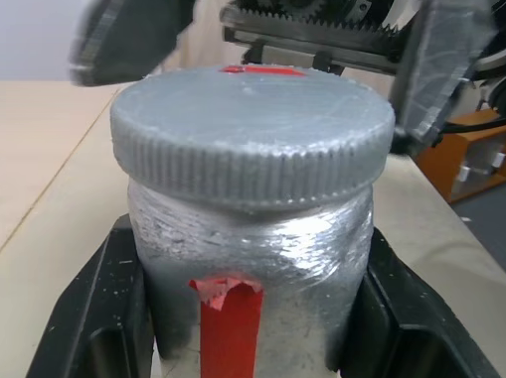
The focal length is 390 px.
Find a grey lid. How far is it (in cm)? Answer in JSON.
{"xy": [247, 138], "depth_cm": 5.2}
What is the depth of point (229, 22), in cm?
13.0
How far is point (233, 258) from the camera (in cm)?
5.8
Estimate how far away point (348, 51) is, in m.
0.119
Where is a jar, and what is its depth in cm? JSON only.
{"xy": [286, 211], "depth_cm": 5.4}
